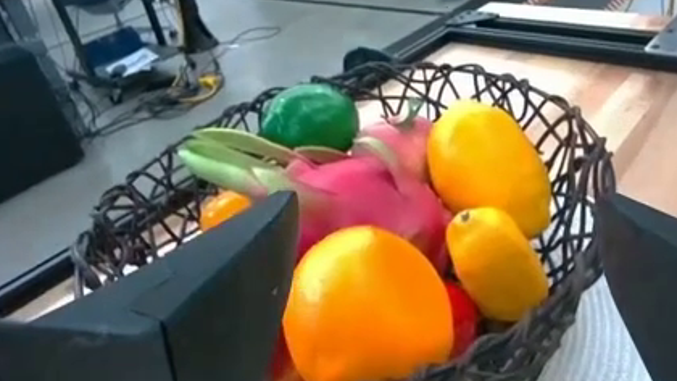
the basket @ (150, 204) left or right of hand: Left.
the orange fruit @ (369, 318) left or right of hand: Left.
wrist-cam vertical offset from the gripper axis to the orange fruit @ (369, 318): Down: 84 mm.
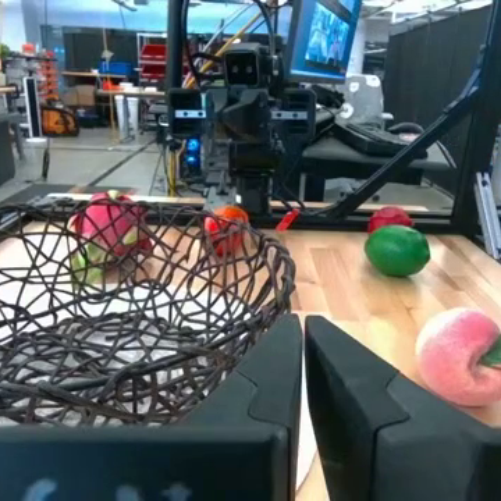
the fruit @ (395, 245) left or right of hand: Right.
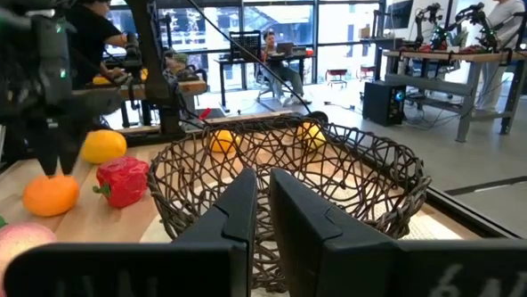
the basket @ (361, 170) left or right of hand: Right.
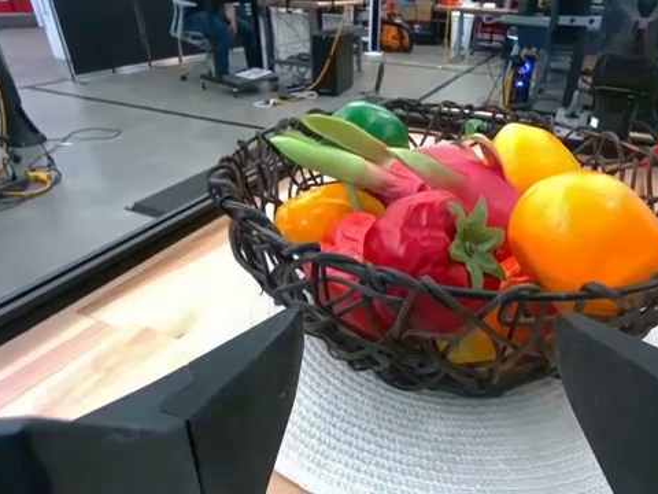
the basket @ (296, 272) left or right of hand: Left.
